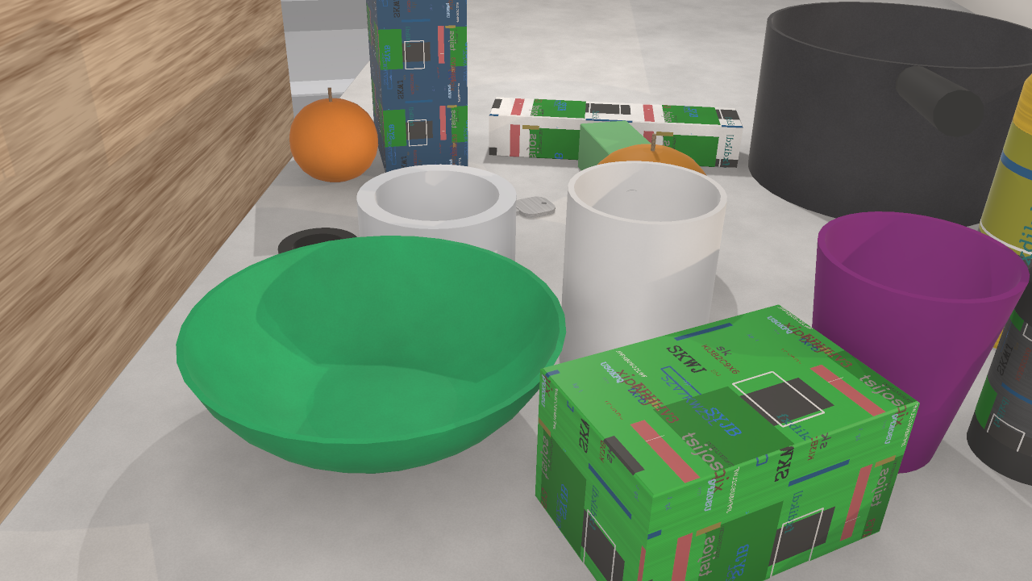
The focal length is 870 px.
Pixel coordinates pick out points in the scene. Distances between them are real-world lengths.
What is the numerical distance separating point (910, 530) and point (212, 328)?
321mm

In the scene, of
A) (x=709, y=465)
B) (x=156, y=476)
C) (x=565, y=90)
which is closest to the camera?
(x=709, y=465)

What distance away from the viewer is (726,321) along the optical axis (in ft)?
1.215

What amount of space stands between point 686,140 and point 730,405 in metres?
0.413

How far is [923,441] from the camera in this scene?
1.241 ft

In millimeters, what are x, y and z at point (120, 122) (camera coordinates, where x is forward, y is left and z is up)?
(975, 445, 189)

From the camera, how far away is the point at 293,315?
1.475ft

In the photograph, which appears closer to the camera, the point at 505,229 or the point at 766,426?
the point at 766,426

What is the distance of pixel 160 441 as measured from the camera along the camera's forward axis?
398 mm

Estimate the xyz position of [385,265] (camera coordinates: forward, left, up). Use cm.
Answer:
(47.1, 7.1, 1.4)

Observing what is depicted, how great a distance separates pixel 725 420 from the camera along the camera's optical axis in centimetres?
31.2

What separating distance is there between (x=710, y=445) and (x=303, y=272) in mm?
247

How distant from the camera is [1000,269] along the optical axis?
1.217 feet

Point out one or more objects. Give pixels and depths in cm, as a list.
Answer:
- pot (860, 115): 58.3 cm
- bowl (371, 350): 45.7 cm

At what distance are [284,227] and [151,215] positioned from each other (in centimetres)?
55.1

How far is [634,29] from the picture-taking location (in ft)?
3.639

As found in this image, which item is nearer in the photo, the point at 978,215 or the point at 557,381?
the point at 557,381

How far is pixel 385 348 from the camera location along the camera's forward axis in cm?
45.9
